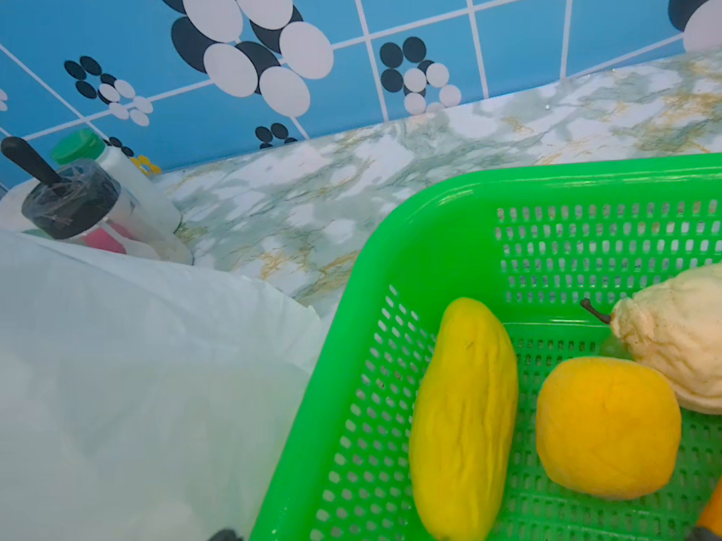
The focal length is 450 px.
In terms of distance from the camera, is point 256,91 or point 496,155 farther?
point 256,91

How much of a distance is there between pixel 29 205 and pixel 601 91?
482mm

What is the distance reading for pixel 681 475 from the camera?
19.6cm

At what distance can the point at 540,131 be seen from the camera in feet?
1.289

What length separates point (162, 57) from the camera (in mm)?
552

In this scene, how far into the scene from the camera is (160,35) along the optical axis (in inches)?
21.01

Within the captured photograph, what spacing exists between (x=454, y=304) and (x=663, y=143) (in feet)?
0.740

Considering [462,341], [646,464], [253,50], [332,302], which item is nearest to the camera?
[646,464]

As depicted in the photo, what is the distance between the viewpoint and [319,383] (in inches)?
8.28

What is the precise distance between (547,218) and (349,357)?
129 millimetres

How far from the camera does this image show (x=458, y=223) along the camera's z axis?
255 mm

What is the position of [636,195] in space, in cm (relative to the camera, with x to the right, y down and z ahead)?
(14.1, -3.7, 20.8)

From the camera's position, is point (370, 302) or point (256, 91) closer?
point (370, 302)

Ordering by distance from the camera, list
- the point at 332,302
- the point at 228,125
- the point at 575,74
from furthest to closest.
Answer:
1. the point at 228,125
2. the point at 575,74
3. the point at 332,302

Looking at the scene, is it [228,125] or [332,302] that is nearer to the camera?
[332,302]

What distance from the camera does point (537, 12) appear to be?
0.417 meters

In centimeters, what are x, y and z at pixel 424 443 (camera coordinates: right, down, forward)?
(3.3, 8.1, 21.8)

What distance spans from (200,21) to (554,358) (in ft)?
1.540

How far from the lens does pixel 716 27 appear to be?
37.8cm

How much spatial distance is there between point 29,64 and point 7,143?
27.2cm

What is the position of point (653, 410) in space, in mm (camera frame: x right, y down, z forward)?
(124, 56, 167)

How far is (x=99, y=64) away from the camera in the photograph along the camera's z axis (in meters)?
0.575

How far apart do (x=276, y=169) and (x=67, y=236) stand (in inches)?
7.75
